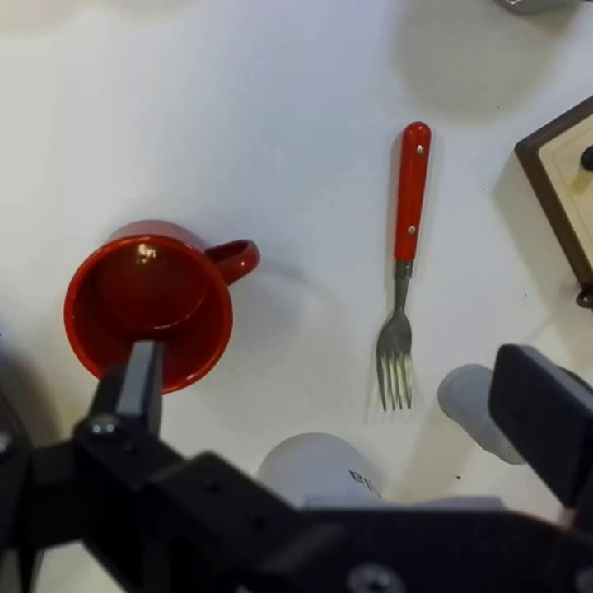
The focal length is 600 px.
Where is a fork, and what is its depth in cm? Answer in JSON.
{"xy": [394, 334], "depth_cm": 42.3}
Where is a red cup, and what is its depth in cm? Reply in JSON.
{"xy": [149, 282], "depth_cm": 40.0}
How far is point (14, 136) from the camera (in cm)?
37.3
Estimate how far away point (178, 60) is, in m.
0.363
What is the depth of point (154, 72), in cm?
36.5
